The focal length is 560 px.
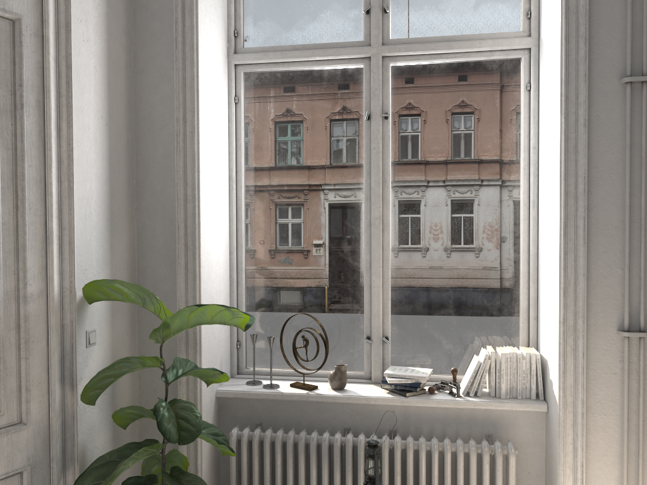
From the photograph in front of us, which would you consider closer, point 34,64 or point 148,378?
point 34,64

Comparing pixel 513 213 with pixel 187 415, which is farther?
pixel 513 213

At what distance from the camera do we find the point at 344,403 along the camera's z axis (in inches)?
122

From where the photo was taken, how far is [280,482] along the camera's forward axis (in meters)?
2.99

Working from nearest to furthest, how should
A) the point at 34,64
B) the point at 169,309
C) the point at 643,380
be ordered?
the point at 34,64 → the point at 643,380 → the point at 169,309

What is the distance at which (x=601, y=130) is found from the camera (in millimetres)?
2604

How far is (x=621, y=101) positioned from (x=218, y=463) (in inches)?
111

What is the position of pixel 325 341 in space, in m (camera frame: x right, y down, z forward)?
(0.01, 0.52, 3.10)

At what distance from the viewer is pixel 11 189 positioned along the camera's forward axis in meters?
2.18

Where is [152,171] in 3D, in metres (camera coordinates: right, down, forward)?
(-0.90, -0.40, 2.97)

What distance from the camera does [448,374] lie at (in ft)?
10.7

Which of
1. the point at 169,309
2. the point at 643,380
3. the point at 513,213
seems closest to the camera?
the point at 643,380

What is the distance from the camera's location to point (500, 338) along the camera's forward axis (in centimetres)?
320

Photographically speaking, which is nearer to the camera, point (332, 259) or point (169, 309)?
point (169, 309)

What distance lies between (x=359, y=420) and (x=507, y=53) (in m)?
2.20

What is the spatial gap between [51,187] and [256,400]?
1613mm

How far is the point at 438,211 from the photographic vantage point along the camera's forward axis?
323 cm

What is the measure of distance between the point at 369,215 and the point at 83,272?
1579 mm

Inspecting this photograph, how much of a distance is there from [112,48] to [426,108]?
1709 mm

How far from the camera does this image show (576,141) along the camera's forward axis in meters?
2.62

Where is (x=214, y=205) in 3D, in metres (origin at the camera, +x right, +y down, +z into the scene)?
(-0.61, -0.23, 3.14)

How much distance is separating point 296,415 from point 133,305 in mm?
1085

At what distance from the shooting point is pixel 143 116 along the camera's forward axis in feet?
9.73
